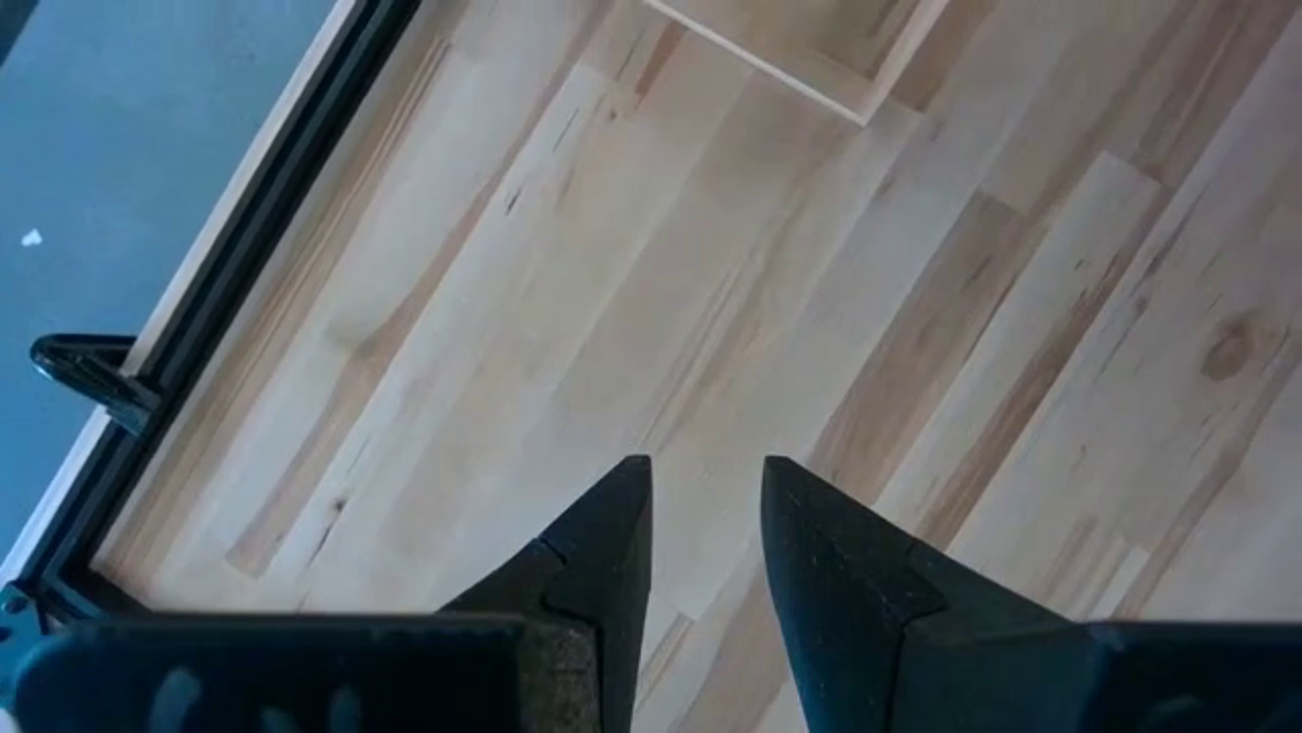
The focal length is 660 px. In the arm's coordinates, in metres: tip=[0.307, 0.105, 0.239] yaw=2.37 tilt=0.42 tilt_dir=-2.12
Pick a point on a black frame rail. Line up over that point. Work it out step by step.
Black frame rail: at (62, 593)
Going straight down, the gripper lands at: (723, 435)
Offset right in the picture ~ -0.373 m
Offset up in the picture ~ -0.087 m
Picture right, in the arm's axes = (cos(yaw), sin(yaw)) = (cos(2.37), sin(2.37)) = (-0.717, 0.697)
Picture up, in the arm's axes = (-sin(yaw), cos(yaw)) = (-0.697, -0.717)
Move = offset right * picture right + offset up * picture up = -0.373 * (-0.717, 0.697) + (-0.087) * (-0.697, -0.717) = (0.328, -0.198) m
New position = tip + move = (0.307, 0.105) + (0.328, -0.198) = (0.635, -0.093) m
Distance to move = sqrt(0.328**2 + (-0.198)**2) = 0.383 m
Lined up already (within 0.02 m)? 0.383 >= 0.02, so no
